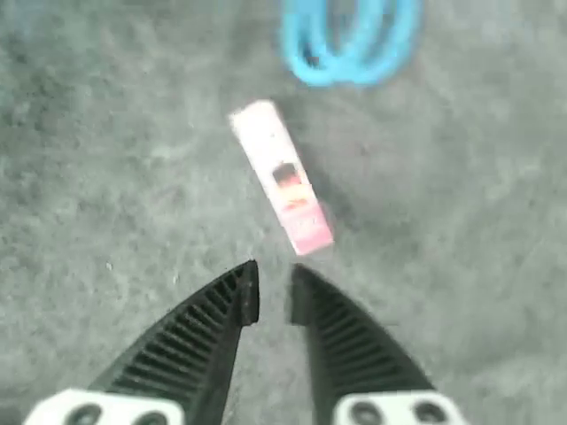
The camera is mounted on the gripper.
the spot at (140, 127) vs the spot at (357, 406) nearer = spot at (357, 406)
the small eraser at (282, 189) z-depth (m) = 0.157
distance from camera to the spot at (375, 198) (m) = 0.170
